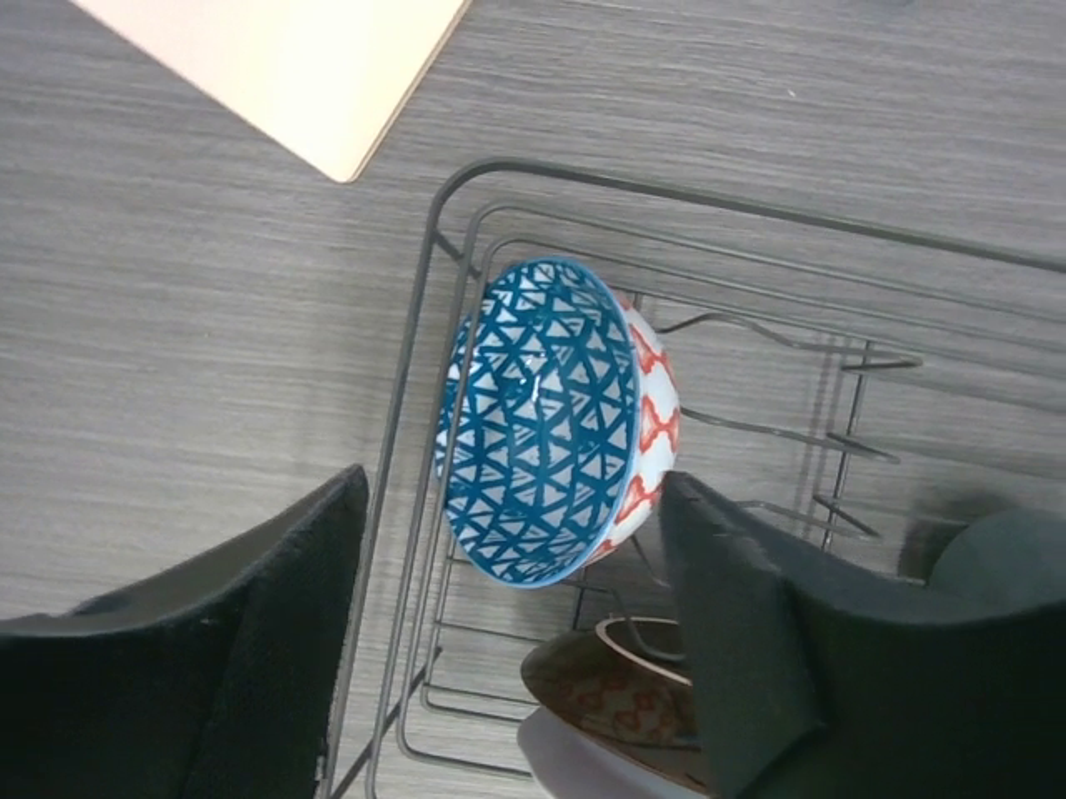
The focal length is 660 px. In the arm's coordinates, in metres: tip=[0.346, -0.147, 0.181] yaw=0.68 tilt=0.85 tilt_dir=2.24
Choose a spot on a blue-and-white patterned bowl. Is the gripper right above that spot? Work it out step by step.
Blue-and-white patterned bowl: at (550, 416)
Spot straight below the gripper: (515, 434)
Gap right in the image: about 0.015 m
Gap up in the image: about 0.009 m
Image right, in the arm's axes = (cos(yaw), sin(yaw)) = (cos(0.68), sin(0.68)) = (0.778, 0.629)
Image up, in the arm's axes = (-sin(yaw), cos(yaw)) = (-0.629, 0.778)
Move = gap right * image right + gap up * image up = 0.015 * (0.778, 0.629) + 0.009 * (-0.629, 0.778) = (0.006, 0.016) m
New position = tip + move = (0.346, -0.147) + (0.006, 0.016) = (0.352, -0.131) m
Length of the move = sqrt(0.006^2 + 0.016^2) = 0.017 m
Lined up (within 0.02 m)? 0.017 < 0.02, so yes
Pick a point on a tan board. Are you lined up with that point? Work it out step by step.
Tan board: at (320, 74)
Spot straight below the gripper: (515, 434)
Gap right in the image: about -0.090 m
Gap up in the image: about 0.164 m
Image right, in the arm's axes = (cos(yaw), sin(yaw)) = (cos(0.68), sin(0.68)) = (0.778, 0.629)
Image up, in the arm's axes = (-sin(yaw), cos(yaw)) = (-0.629, 0.778)
Move = gap right * image right + gap up * image up = -0.090 * (0.778, 0.629) + 0.164 * (-0.629, 0.778) = (-0.173, 0.071) m
New position = tip + move = (0.346, -0.147) + (-0.173, 0.071) = (0.173, -0.076) m
Length of the move = sqrt((-0.173)^2 + 0.071^2) = 0.187 m
Lined up (within 0.02 m)? 0.187 >= 0.02, so no
